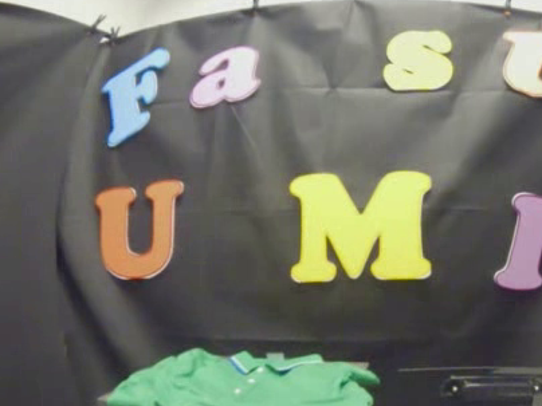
(1) From where this photo was taken, how far away is the green polo shirt at (244, 390)?
Solution: It's roughly 0.573m from the lens.
(2) Q: distance between the green polo shirt at (244, 390) and the point at (432, 98)?
Solution: That's roughly 0.942m.
(3) Camera-to-point at (295, 276) range?
Solution: Somewhere near 1.095m.
